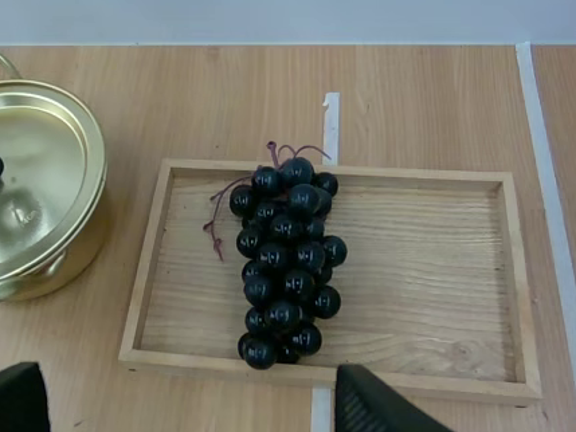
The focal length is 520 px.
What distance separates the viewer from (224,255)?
1.244 feet

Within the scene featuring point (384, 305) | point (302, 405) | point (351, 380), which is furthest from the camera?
point (384, 305)

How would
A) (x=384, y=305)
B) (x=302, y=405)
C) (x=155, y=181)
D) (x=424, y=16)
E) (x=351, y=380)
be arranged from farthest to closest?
(x=424, y=16) > (x=155, y=181) > (x=384, y=305) > (x=302, y=405) > (x=351, y=380)

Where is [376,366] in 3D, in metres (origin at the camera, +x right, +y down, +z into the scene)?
(0.057, 0.098, 0.338)

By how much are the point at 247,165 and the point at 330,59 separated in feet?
0.483

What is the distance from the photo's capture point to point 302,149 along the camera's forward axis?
43.2 cm

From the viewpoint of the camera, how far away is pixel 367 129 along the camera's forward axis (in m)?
0.441

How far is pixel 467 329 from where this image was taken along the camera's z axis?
0.348 m

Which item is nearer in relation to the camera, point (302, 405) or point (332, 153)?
point (302, 405)

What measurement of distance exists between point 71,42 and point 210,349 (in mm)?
342

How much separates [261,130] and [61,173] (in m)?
0.170

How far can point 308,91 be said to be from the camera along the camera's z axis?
0.463 metres

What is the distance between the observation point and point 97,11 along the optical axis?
468 millimetres

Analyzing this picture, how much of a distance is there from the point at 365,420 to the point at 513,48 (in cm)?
46.1

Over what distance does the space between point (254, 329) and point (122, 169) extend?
7.64 inches

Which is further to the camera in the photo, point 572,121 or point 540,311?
point 572,121

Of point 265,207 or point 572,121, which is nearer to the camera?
point 265,207

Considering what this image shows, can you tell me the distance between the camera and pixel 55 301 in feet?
1.230

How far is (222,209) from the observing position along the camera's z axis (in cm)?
39.7

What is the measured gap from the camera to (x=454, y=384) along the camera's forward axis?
0.316m

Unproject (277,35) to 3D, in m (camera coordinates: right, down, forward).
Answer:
(-0.011, -0.164, 0.484)

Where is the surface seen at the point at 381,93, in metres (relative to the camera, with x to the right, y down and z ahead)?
(0.079, -0.104, 0.458)

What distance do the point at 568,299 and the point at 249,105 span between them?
287mm
